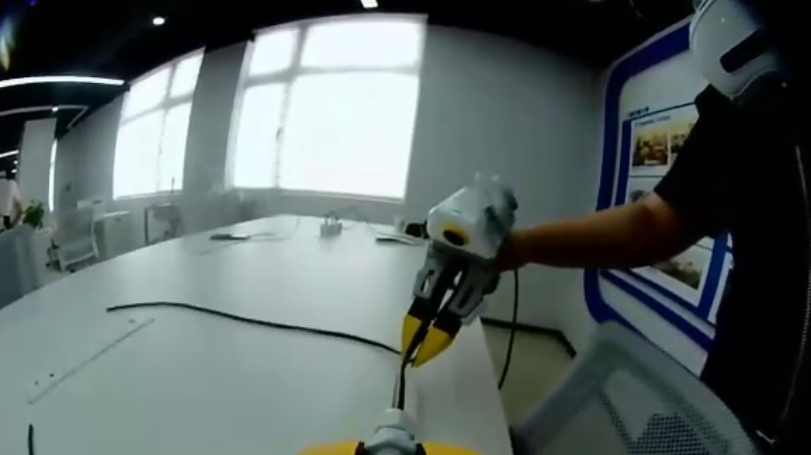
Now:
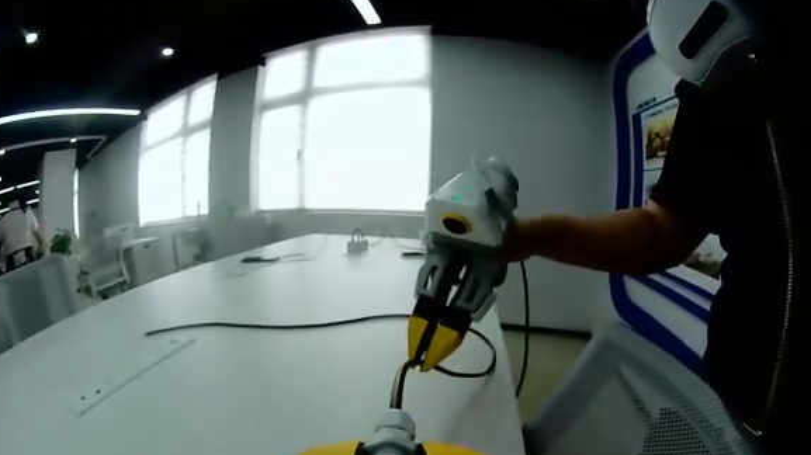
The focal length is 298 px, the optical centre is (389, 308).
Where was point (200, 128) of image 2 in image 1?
[181, 101]
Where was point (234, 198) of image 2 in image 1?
[209, 174]
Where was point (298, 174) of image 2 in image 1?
[276, 153]
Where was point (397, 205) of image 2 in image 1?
[374, 191]
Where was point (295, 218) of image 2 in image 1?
[270, 197]
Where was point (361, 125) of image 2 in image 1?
[345, 108]
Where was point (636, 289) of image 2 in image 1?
[608, 290]
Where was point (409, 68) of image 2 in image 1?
[401, 55]
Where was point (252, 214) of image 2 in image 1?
[225, 191]
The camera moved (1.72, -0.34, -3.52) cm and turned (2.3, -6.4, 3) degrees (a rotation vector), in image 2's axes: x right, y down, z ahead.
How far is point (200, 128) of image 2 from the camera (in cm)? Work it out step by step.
Same point in image 1: (181, 101)
Lens distortion: too large to triangulate
Depth by eye ≈ 254.5 cm
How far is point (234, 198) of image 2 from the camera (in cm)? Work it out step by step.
Same point in image 1: (209, 174)
Lens distortion: too large to triangulate
Depth by eye ≈ 268.3 cm
